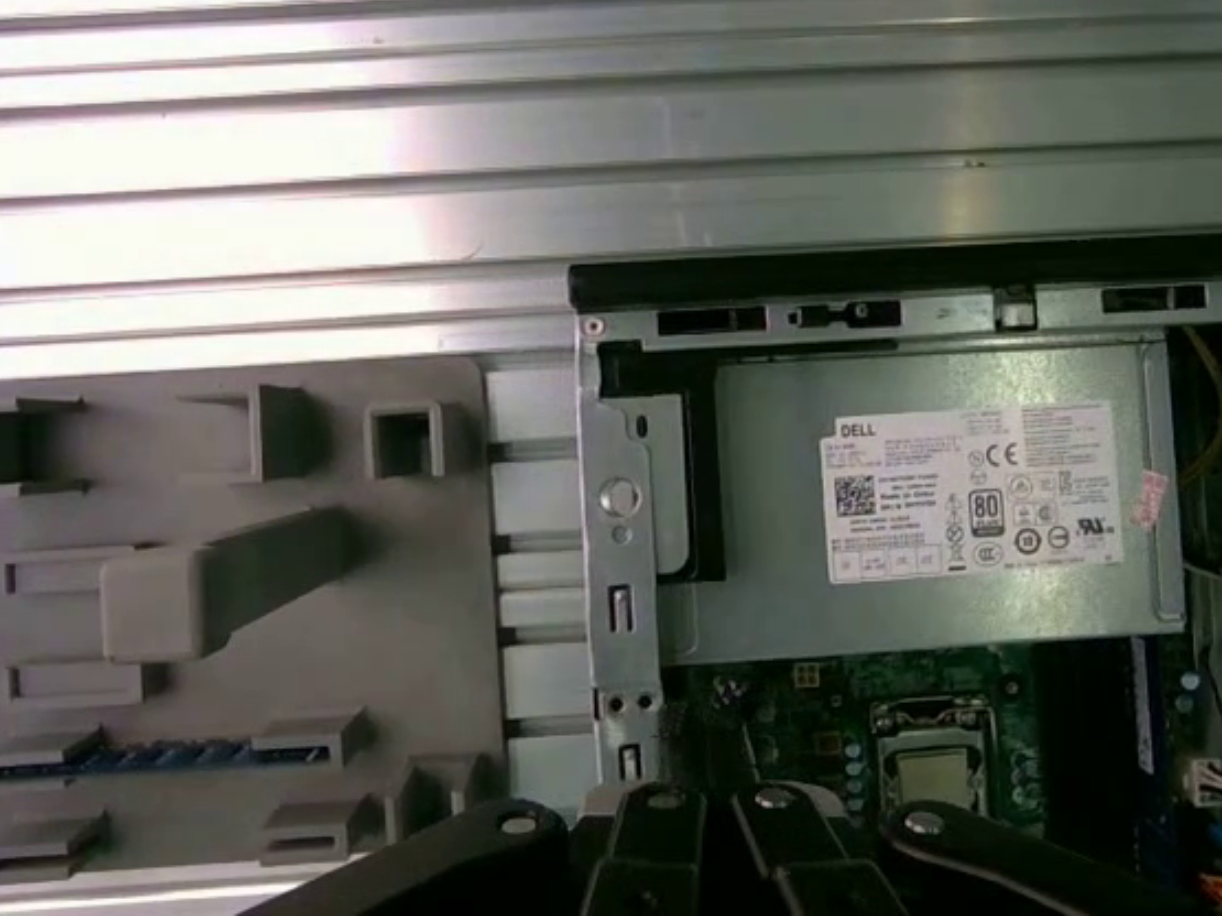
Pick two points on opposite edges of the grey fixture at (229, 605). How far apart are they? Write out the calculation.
Physical span ≈ 20.6 cm
Opposite edges: (213, 370), (248, 858)
Apparent span = √((248 − 213)² + (858 − 370)²) = 489 px
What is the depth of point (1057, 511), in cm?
22.5
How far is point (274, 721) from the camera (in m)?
0.366
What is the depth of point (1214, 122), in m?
0.388
